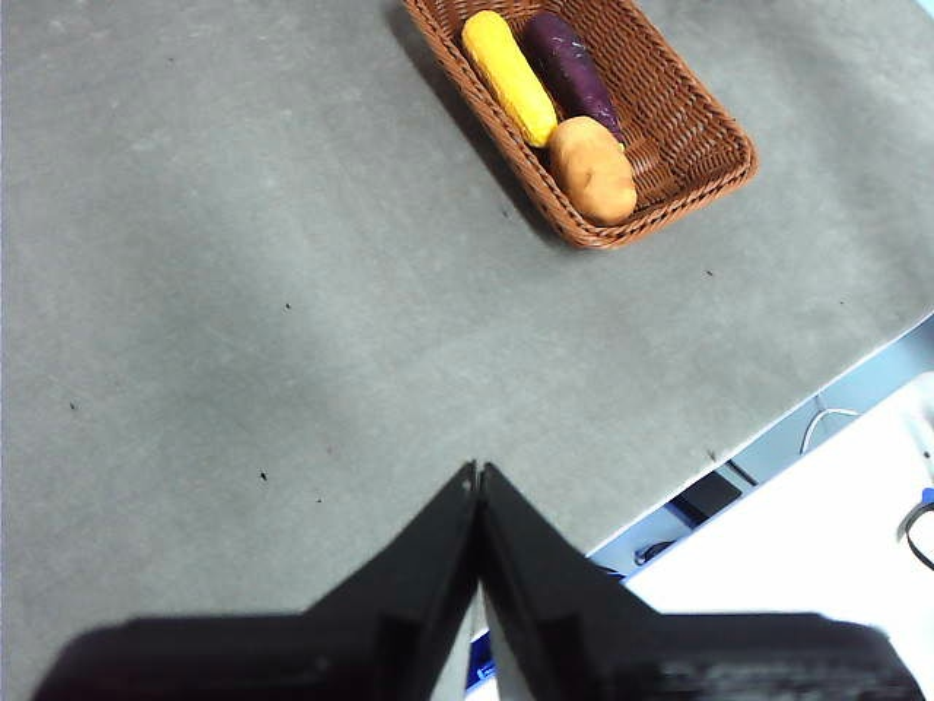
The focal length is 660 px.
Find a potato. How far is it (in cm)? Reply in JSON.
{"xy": [593, 170], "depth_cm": 51.1}
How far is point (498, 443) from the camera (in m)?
0.461
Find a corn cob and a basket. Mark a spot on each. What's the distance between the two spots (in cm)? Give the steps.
Corn cob: pixel (508, 76), depth ≈ 54.0 cm
Basket: pixel (686, 139), depth ≈ 57.7 cm
Offset in the image plane ≈ 16.1 cm
Depth offset = 57.7 - 54.0 = 3.7 cm
Distance = √(offset in the image plane² + depth offset²) = √(16.1² + 3.7²) = 16.5 cm
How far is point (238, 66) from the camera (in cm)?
53.9
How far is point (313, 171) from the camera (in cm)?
51.5
